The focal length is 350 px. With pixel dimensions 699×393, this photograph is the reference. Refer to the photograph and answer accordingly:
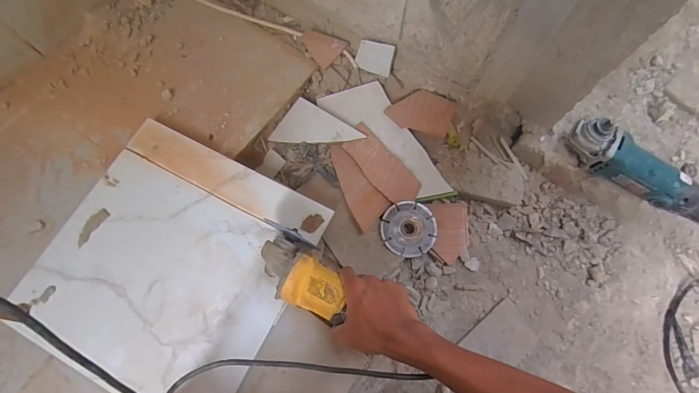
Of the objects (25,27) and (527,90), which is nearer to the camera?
(527,90)

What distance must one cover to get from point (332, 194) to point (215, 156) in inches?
8.84

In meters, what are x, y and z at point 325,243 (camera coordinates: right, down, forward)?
(-0.044, 0.086, 0.646)

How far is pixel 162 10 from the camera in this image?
80.7 cm

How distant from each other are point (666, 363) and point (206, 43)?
1.06 metres

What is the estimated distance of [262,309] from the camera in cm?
56.4

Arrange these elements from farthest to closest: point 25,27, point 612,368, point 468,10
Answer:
point 25,27, point 612,368, point 468,10

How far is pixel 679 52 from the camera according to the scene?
2.596ft

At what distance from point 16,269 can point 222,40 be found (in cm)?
57.6

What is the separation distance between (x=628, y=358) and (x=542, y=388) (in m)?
0.38

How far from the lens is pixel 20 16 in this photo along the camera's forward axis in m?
0.70

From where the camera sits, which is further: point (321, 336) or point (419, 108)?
point (419, 108)

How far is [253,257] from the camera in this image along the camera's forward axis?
587 mm

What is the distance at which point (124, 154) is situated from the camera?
2.131 ft

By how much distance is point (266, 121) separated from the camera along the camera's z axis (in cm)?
70.5

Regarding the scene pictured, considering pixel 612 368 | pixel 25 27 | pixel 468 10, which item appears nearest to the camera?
pixel 468 10

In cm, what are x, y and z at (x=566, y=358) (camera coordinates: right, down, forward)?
(36.1, 27.1, 58.6)

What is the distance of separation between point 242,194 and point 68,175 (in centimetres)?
34.3

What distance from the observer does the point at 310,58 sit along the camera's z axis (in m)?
0.76

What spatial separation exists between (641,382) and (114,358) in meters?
0.84

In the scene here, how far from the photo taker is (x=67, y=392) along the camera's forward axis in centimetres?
53.5

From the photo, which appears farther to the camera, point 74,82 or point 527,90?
point 74,82

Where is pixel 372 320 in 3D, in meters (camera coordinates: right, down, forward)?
(0.029, 0.152, 0.434)
